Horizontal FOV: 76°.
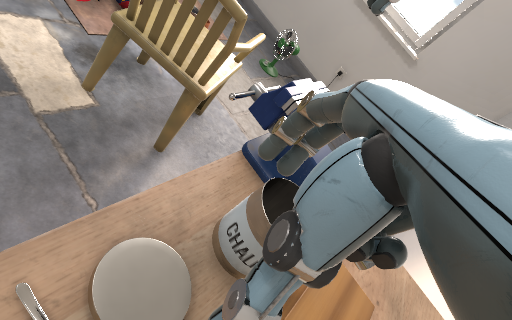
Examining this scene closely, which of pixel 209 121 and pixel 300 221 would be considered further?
pixel 209 121

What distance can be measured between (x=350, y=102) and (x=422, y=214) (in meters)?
0.07

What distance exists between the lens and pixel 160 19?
1236 mm

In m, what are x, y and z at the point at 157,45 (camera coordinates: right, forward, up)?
(-0.401, 1.332, 0.466)

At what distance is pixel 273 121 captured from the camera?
0.54 meters

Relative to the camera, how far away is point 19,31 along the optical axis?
148.2cm

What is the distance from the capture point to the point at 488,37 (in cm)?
242.0

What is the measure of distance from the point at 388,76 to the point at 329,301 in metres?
2.80

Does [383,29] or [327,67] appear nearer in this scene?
[383,29]

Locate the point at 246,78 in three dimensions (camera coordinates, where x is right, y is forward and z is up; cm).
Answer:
(-7.4, 255.8, 63.7)

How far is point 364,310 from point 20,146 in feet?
4.22

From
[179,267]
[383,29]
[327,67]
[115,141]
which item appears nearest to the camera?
[179,267]

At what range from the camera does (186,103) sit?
1408mm

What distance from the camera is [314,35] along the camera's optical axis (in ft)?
10.20

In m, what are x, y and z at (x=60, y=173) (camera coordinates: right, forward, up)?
(-0.740, 1.240, -0.051)

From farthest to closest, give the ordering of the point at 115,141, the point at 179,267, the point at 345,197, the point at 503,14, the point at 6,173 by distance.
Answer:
the point at 503,14, the point at 115,141, the point at 6,173, the point at 179,267, the point at 345,197

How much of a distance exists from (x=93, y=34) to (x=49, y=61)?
1.169ft

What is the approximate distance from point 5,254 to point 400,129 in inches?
12.31

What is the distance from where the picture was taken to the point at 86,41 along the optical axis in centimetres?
170.7

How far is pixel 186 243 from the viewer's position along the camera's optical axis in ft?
1.24

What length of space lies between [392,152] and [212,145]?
70.78 inches

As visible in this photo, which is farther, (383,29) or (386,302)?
(383,29)

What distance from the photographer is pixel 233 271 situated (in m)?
0.39
